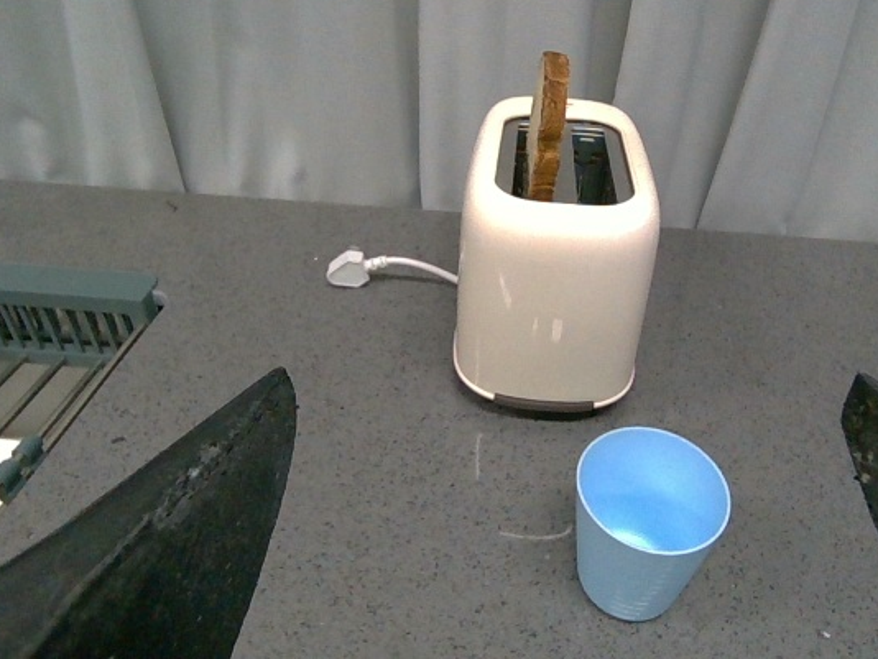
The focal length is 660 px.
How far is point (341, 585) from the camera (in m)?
0.362
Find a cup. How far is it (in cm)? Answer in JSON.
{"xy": [653, 493], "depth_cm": 37.4}
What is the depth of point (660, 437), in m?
0.361
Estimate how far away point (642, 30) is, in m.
0.605
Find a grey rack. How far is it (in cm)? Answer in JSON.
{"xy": [56, 326], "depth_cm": 57.8}
